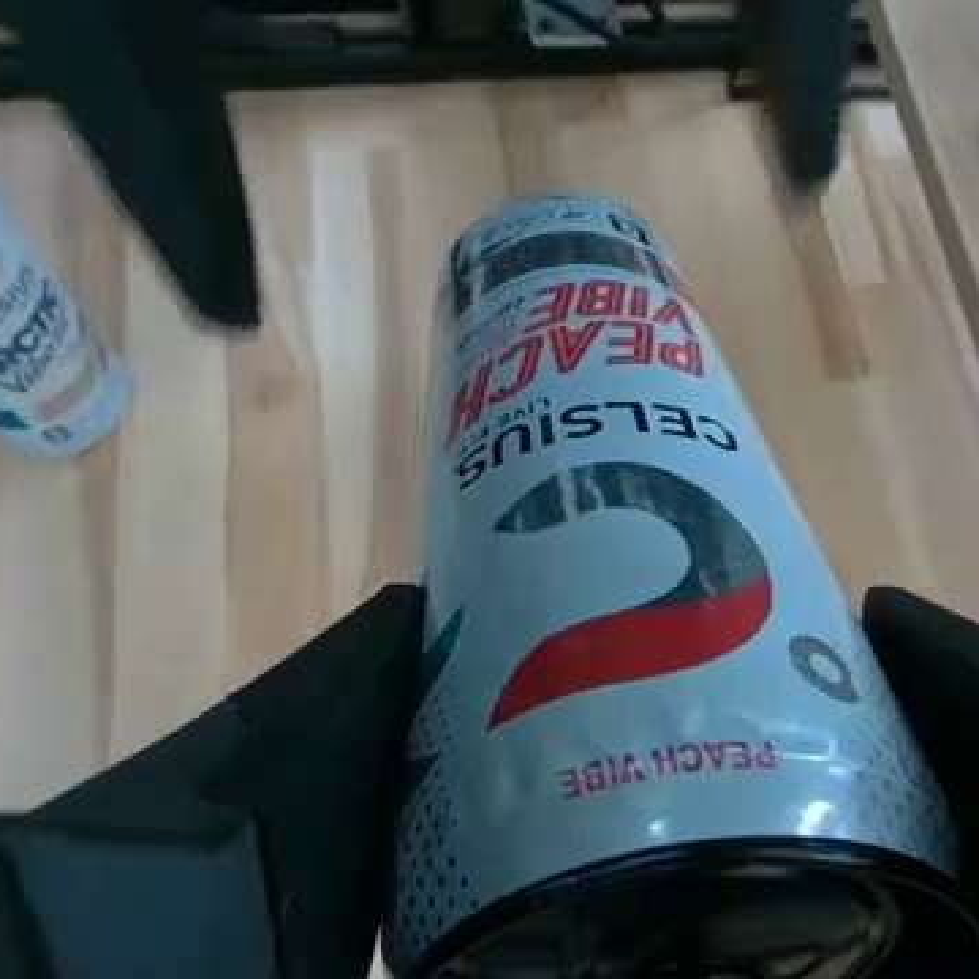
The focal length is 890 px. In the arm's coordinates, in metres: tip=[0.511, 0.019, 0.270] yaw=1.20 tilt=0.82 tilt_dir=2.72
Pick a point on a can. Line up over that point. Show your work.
Can: at (632, 613)
Where the gripper would land: (670, 631)
Gap right in the image ≈ -0.008 m
Gap up in the image ≈ -0.007 m (as if seen from straight overhead; perspective puts the point's pixel above the landing spot)
Image right, in the arm's axes = (cos(yaw), sin(yaw)) = (cos(1.20), sin(1.20)) = (0.362, 0.932)
Image up, in the arm's axes = (-sin(yaw), cos(yaw)) = (-0.932, 0.362)
Move = gap right * image right + gap up * image up = -0.008 * (0.362, 0.932) + (-0.007) * (-0.932, 0.362) = (0.004, -0.010) m
Goal = tip + move = (0.511, 0.019) + (0.004, -0.010) = (0.515, 0.009) m
Length of the move = sqrt(0.004^2 + (-0.010)^2) = 0.011 m
Lined up before moving (within 0.02 m)? 0.011 < 0.02, so yes
